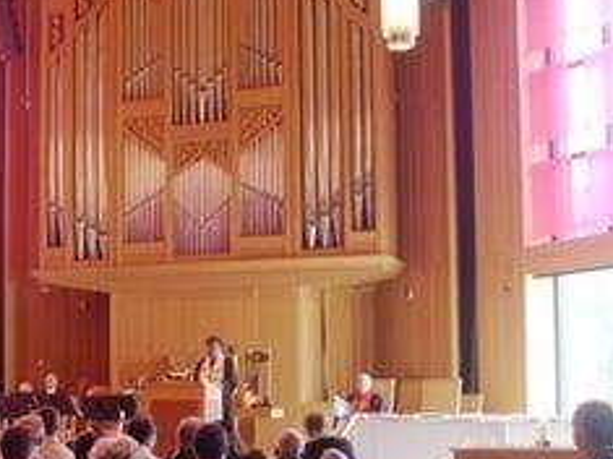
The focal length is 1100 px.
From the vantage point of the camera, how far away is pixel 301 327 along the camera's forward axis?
12056 millimetres

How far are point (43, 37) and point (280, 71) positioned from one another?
3.05 m

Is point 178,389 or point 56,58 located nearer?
point 178,389

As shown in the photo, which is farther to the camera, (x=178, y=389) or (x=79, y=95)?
(x=79, y=95)

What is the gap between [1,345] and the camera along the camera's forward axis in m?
13.5

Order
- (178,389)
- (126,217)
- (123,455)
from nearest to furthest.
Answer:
(123,455) → (178,389) → (126,217)

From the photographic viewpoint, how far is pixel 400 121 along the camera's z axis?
12765 mm

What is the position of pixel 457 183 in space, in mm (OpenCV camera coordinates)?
(1621, -477, 12346)

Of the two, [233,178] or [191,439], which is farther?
[233,178]

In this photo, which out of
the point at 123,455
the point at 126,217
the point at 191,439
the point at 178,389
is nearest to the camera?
the point at 123,455

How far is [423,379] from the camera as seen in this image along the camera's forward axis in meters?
12.1

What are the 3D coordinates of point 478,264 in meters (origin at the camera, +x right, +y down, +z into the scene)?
(1.82, 0.39, 12.08)

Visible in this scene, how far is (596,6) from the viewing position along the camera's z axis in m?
11.4

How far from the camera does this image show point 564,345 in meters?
11.7

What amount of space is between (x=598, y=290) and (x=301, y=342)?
3.09 m

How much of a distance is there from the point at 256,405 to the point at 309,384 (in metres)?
0.84

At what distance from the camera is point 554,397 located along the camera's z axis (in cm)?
1172

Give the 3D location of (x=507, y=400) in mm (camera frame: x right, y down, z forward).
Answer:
(2061, 1775, 11560)

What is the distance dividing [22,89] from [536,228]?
6565 mm

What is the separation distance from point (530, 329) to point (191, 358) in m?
3.68

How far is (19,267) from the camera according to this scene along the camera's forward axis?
45.0ft

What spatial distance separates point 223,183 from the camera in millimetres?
12040

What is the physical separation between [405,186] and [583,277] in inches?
87.2
